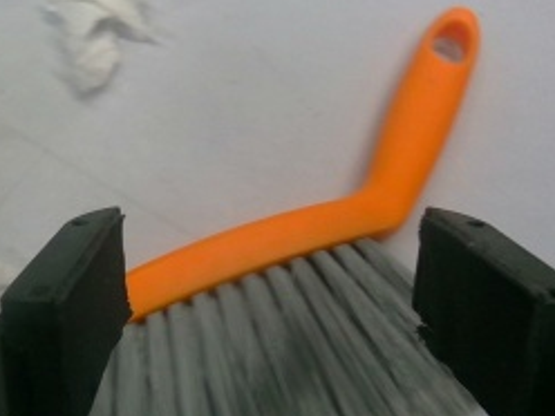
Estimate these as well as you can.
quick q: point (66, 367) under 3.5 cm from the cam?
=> no
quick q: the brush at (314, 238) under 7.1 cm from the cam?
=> no
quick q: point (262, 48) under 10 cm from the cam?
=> no
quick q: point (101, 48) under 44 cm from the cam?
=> yes
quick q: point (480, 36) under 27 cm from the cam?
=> yes
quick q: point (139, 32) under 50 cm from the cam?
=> yes
